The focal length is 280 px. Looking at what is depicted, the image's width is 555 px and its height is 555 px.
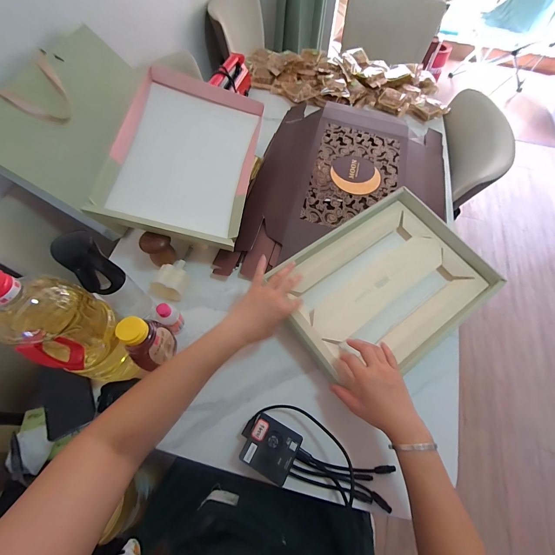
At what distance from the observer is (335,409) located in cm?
49.6

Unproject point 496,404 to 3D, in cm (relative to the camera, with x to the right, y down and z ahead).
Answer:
(91.2, 52.9, 116.2)

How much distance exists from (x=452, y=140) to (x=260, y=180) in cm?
64.4

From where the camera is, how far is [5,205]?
610mm

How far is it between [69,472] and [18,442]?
0.39 meters

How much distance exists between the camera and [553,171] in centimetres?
172.6

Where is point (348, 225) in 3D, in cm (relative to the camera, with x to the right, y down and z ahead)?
(15.5, -11.3, 60.8)

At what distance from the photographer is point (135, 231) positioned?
2.275 ft

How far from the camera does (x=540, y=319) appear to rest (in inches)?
53.76

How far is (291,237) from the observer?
0.64m

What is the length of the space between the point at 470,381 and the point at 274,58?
1492mm

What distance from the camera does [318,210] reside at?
26.41 inches

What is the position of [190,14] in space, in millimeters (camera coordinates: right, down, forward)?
(-341, -1030, 1090)

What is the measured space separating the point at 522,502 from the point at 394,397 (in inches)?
47.41

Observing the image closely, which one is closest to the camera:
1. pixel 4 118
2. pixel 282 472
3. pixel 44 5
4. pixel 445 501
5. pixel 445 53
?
pixel 445 501

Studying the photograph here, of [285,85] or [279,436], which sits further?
[285,85]

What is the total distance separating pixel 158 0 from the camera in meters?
0.94

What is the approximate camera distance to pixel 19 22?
559 millimetres

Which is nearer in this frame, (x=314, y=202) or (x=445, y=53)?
(x=314, y=202)

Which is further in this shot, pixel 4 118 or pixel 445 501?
pixel 4 118

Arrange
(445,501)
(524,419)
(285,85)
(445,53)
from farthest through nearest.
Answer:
(445,53), (524,419), (285,85), (445,501)

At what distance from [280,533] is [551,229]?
2.06m

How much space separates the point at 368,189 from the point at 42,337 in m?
0.69
